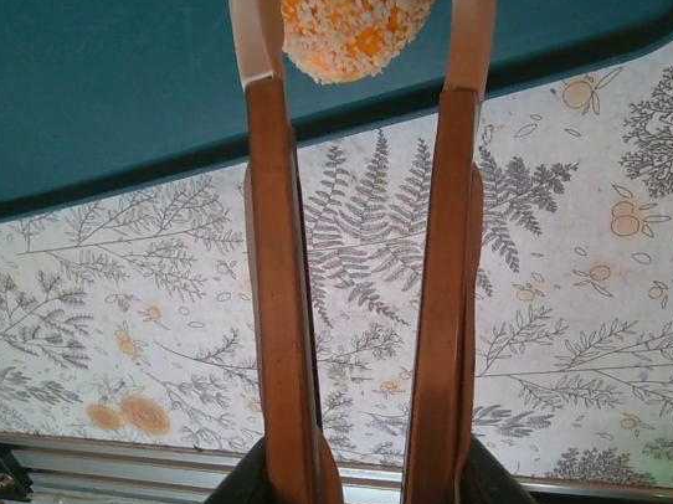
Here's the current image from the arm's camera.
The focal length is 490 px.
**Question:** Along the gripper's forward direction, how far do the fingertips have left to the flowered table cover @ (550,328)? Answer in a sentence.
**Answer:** In the gripper's forward direction, the gap from the tips to the flowered table cover @ (550,328) measures 5.3 inches.

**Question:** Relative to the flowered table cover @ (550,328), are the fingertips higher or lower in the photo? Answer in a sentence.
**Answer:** The fingertips are lower in the photo.

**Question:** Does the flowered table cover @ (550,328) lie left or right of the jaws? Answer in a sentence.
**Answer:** To reach the flowered table cover @ (550,328), the hand has to go right.

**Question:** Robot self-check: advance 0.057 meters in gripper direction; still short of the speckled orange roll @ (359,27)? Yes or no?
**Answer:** yes

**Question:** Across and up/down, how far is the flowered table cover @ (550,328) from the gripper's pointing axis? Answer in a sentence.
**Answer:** The sideways and vertical offset from the gripper's axis to the flowered table cover @ (550,328) is 3.7 inches right and 2.0 inches down.

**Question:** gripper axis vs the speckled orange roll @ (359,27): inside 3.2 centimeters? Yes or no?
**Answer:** no

